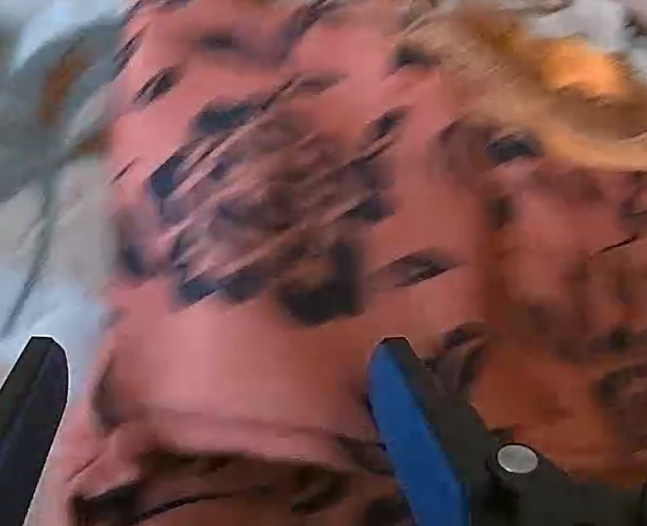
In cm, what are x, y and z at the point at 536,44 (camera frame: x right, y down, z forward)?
(13.1, -12.3, 30.4)

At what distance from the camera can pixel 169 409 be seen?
130 mm

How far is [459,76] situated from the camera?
0.268 m

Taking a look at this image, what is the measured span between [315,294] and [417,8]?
0.666ft

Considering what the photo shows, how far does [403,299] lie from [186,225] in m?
0.068

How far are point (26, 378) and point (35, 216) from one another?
3.64 inches

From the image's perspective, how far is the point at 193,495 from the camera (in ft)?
0.445

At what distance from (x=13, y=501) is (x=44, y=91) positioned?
16.4cm

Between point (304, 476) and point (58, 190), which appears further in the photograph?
point (58, 190)

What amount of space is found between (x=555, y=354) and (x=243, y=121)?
133 mm

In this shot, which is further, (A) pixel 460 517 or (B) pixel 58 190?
(B) pixel 58 190

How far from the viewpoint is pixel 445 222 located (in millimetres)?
189

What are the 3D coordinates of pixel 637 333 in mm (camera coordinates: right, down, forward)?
(129, 31, 206)

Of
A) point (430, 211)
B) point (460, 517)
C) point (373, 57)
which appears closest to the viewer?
point (460, 517)

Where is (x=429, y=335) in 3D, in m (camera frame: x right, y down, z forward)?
(0.032, 0.022, 0.168)

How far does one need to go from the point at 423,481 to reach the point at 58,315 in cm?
11.5

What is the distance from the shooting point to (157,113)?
0.564ft

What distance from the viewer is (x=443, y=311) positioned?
17.4cm

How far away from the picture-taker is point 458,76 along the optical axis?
10.53 inches

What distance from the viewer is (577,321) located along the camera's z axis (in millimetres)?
195

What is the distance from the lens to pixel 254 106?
7.36 inches

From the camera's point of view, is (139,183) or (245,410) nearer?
(245,410)

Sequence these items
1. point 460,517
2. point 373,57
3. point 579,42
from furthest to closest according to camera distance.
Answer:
point 579,42, point 373,57, point 460,517
